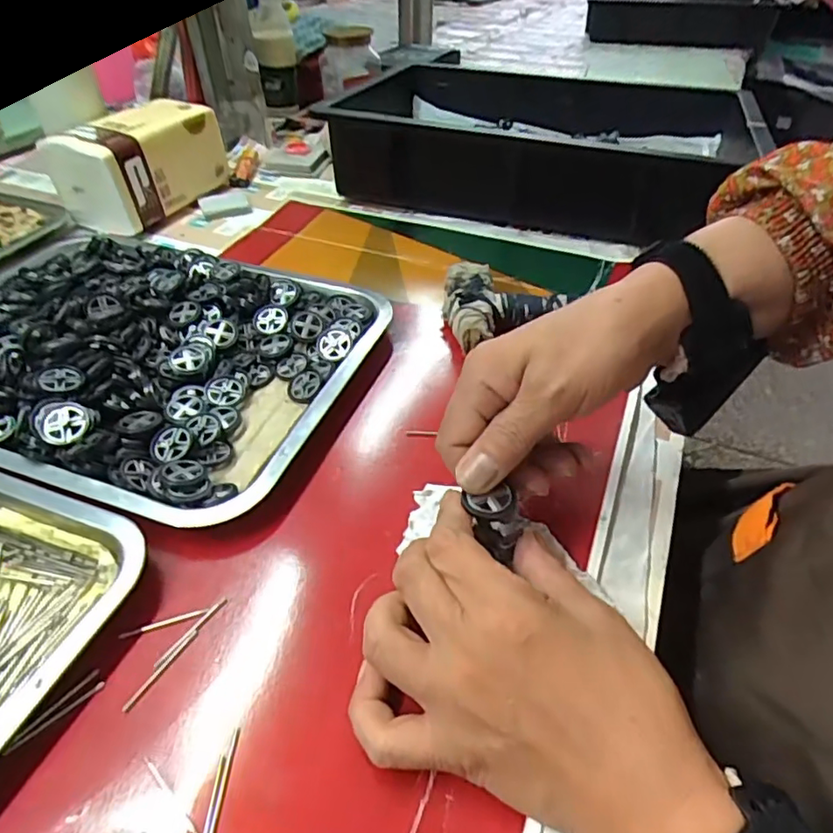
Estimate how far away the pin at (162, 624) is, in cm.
29.9
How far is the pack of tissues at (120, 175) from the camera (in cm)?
59.0
